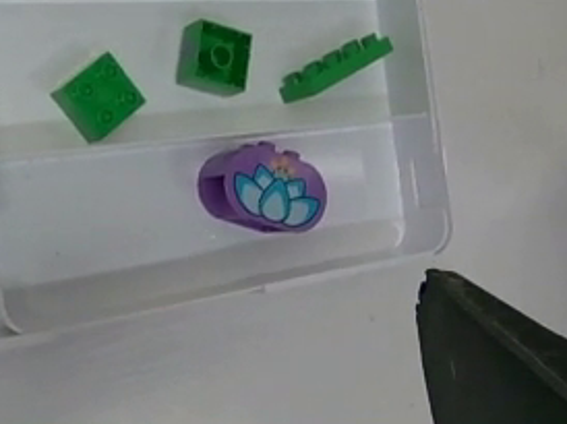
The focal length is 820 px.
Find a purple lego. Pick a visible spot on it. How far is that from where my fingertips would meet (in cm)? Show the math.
Where the fingertips would meet: at (190, 284), depth ~ 14.9 cm
Purple lego: at (257, 187), depth ~ 42.0 cm
Ahead = object depth - fingertip depth = 42.0 - 14.9 = 27.1 cm
Right of the fingertips ~ 2.4 cm
Down from the fingertips ~ -2.0 cm
Total distance = sqrt(ahead**2 + right**2 + down**2) = sqrt(27.1**2 + 2.4**2 + (-2.0)**2) = 27.3 cm
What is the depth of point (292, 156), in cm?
43.5
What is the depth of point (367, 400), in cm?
49.0
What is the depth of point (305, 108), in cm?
47.6
